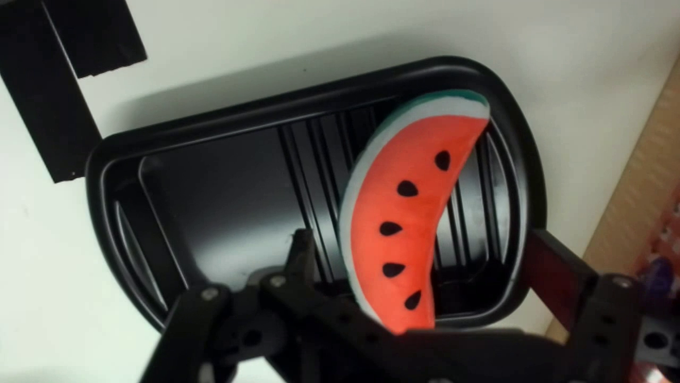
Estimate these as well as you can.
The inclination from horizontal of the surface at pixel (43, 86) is 0°.
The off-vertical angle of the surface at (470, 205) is 87°.
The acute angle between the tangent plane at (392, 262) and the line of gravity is 85°.
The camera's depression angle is 67°.
